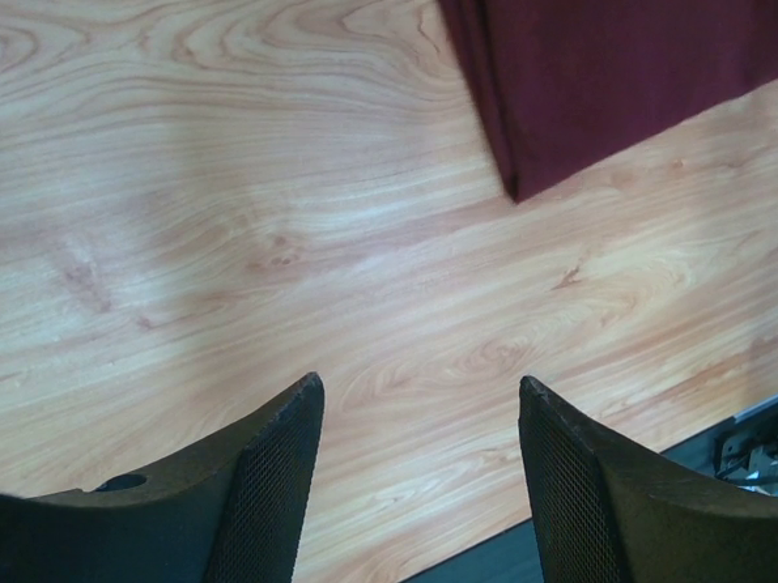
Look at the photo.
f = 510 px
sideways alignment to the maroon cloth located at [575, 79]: right: 8.8 cm
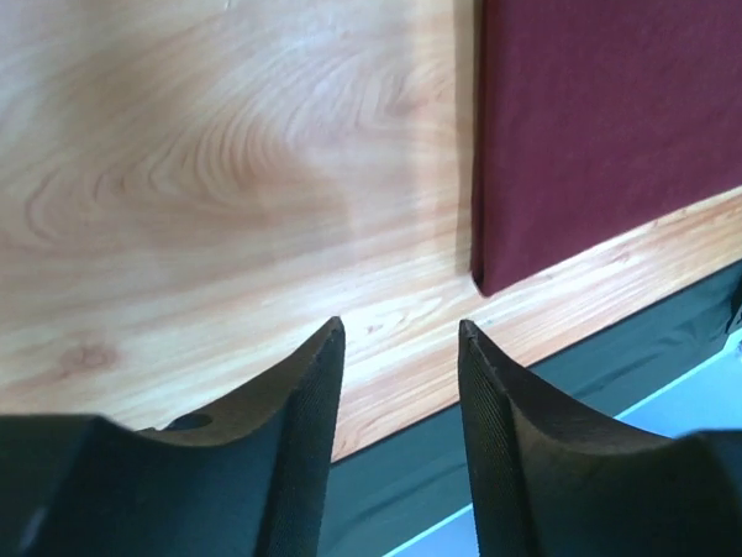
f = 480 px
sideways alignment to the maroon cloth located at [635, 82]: right: 9.7 cm
